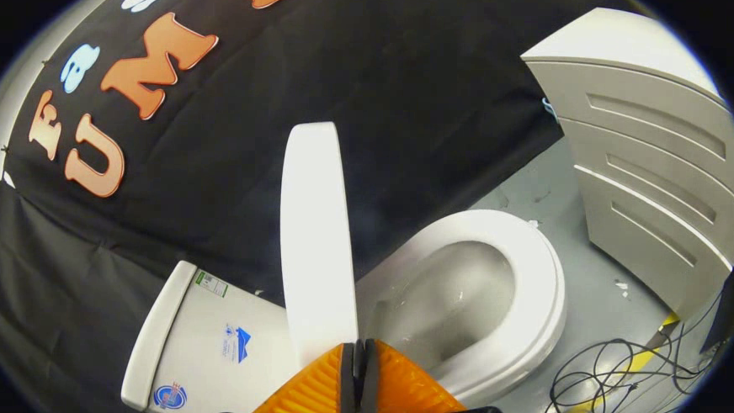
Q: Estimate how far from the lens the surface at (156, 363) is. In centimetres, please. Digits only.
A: 24.0
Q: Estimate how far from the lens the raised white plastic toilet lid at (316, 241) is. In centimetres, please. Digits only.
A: 14.2
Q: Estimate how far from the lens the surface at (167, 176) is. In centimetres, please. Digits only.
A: 82.4
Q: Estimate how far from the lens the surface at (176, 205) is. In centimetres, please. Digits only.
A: 88.8
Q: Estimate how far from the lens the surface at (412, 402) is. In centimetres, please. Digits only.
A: 7.5
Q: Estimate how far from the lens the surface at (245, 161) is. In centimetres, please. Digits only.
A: 88.5
